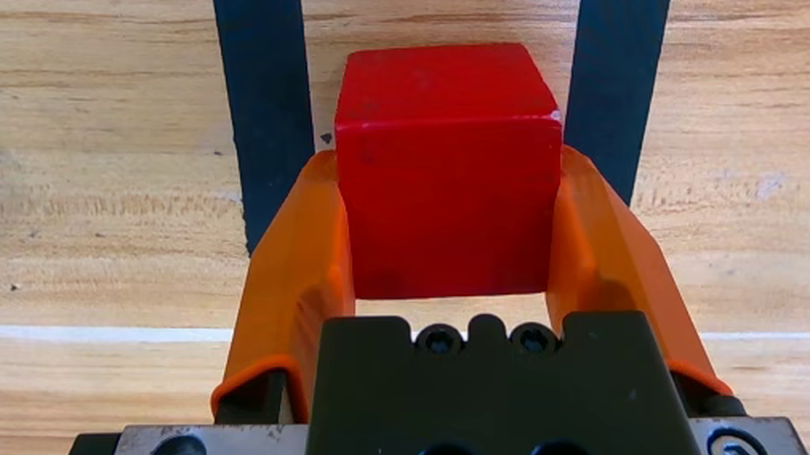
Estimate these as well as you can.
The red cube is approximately 1.5 inches in width.
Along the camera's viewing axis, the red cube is 4.2 inches out.
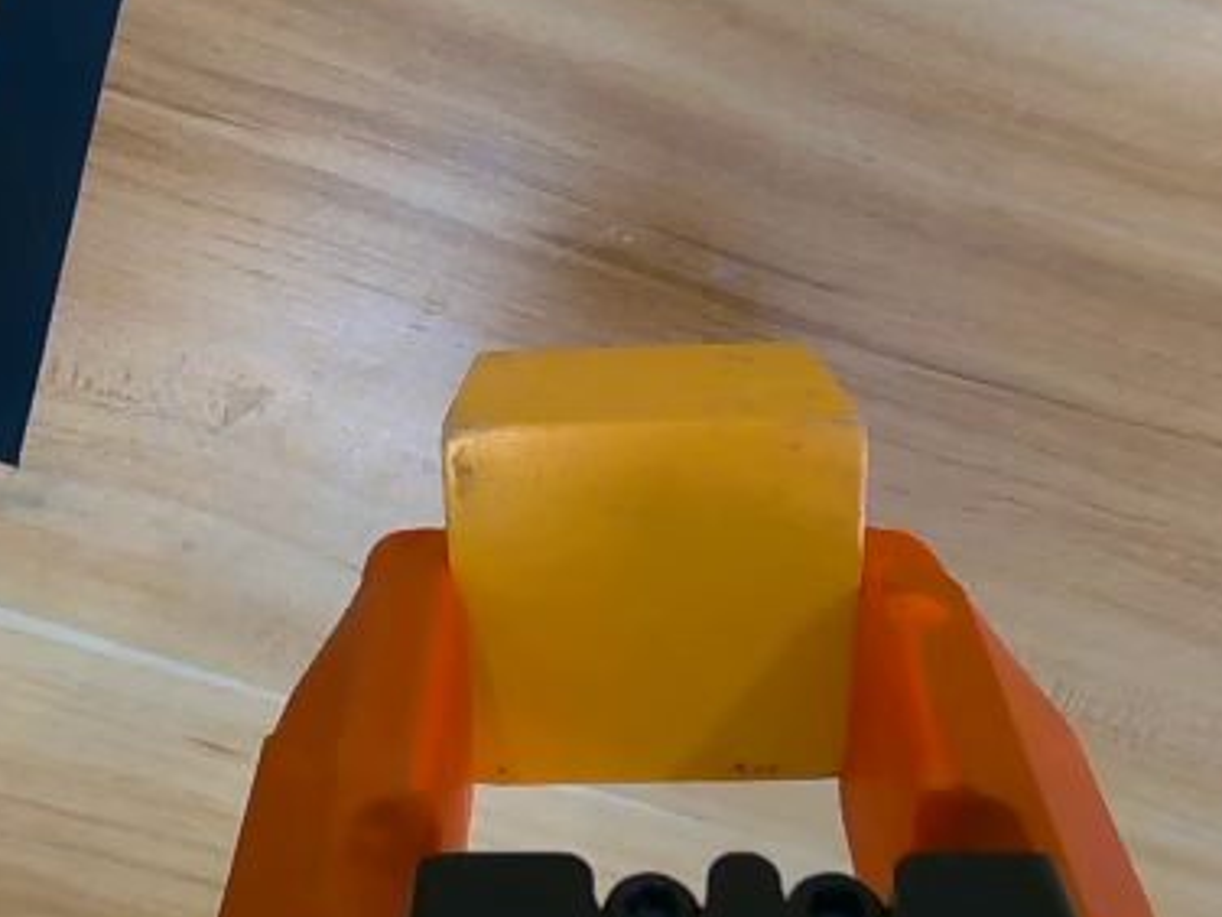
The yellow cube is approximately 1.6 inches in width.
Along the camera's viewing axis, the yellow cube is 4.9 inches out.
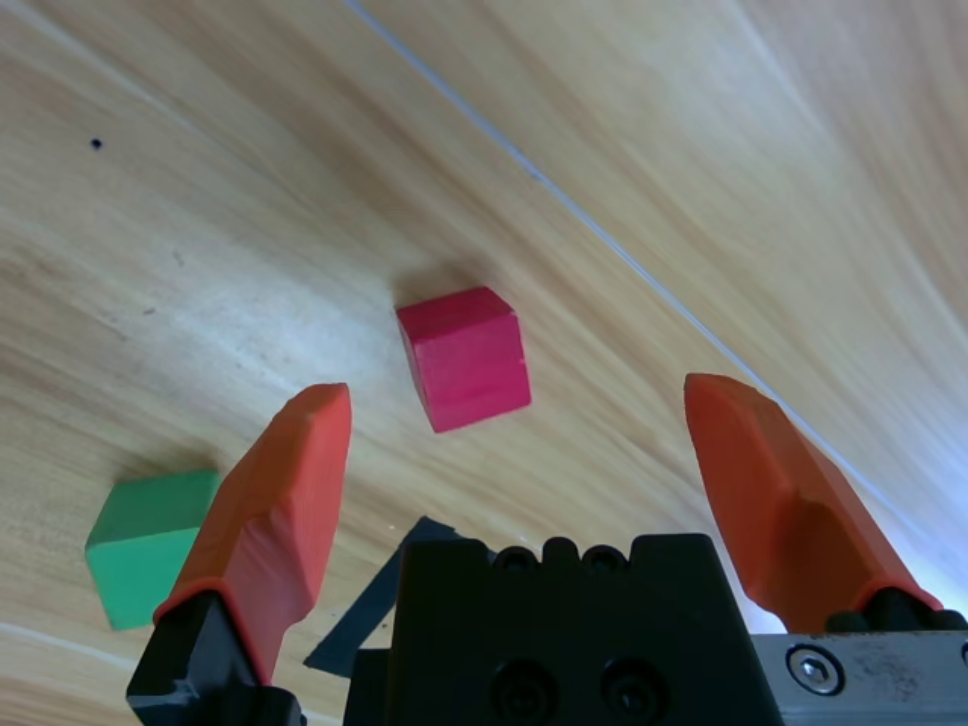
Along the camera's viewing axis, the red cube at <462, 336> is 8.4 inches out.
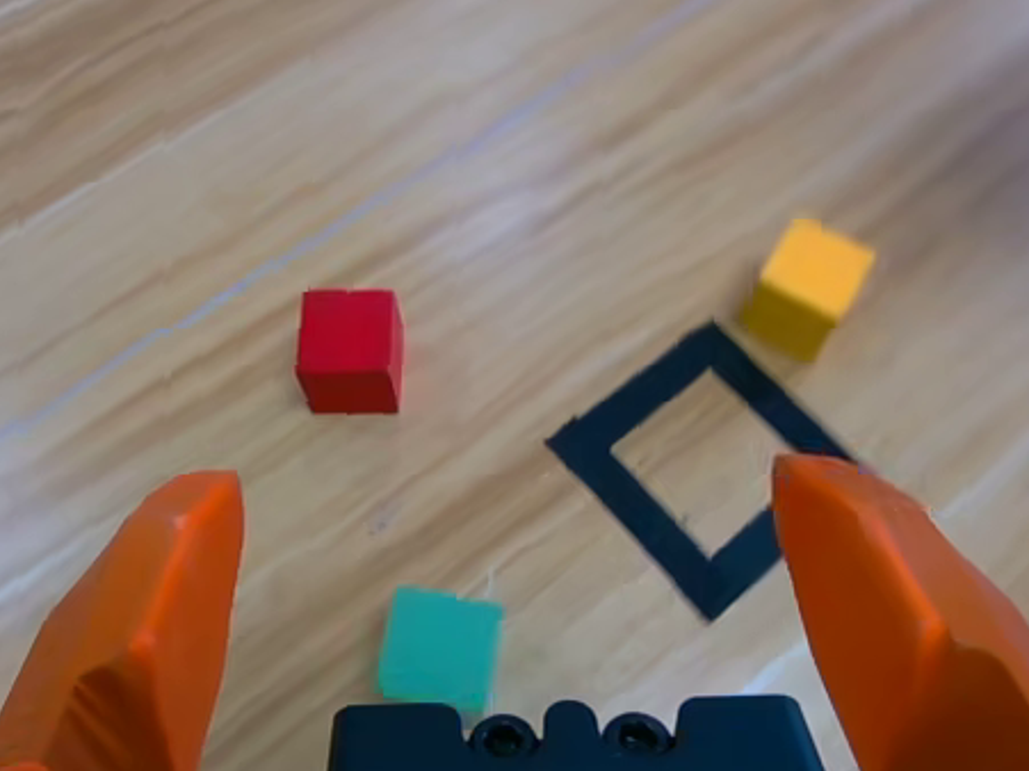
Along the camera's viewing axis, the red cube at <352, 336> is 14.7 inches out.
